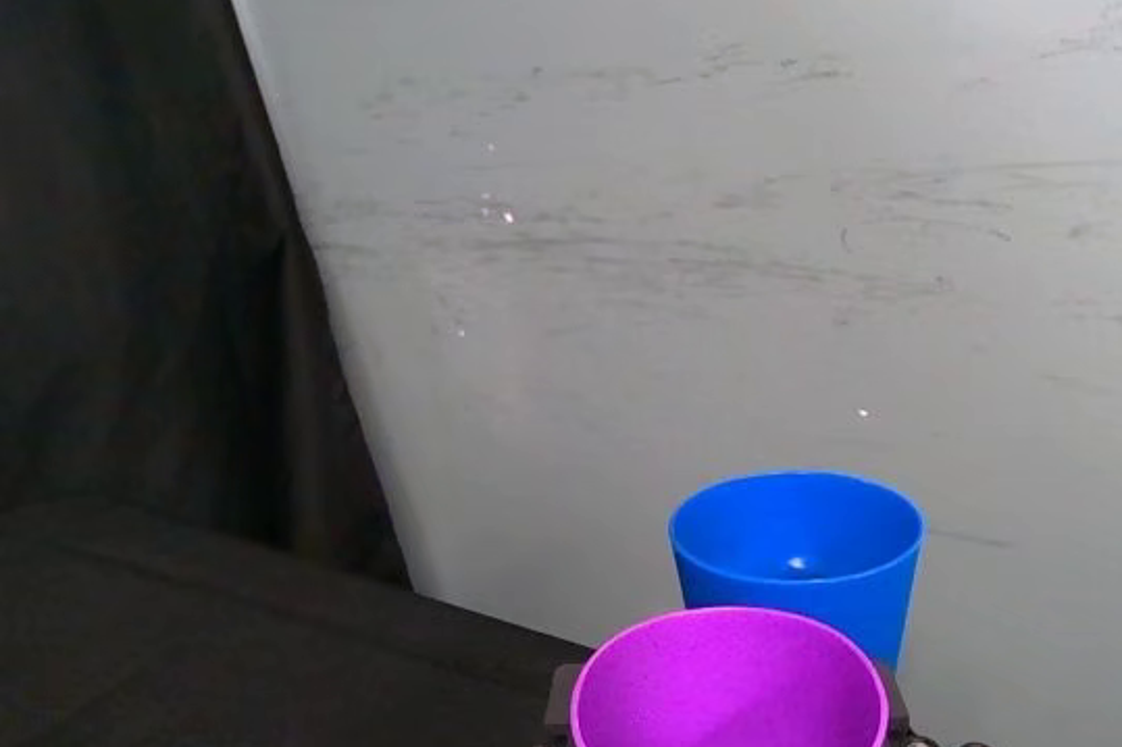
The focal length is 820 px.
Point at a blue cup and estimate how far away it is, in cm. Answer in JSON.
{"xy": [810, 544], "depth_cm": 23.7}
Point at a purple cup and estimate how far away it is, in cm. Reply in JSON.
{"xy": [727, 725], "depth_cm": 16.1}
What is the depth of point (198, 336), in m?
0.781
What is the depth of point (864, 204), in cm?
55.4
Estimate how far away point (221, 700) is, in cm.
43.6
